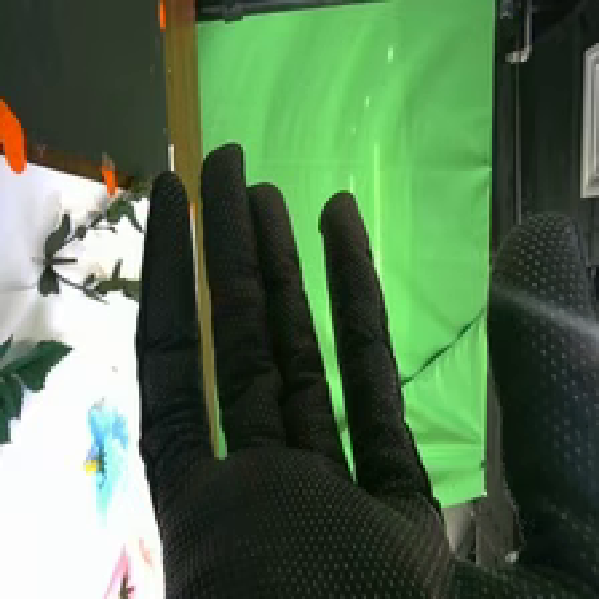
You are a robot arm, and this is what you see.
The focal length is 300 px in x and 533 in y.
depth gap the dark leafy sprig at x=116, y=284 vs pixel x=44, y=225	2.5 in
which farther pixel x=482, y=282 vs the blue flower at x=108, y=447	pixel x=482, y=282
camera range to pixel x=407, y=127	49.1 in
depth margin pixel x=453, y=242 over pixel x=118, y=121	40.3 in
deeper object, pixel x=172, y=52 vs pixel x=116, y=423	pixel x=172, y=52
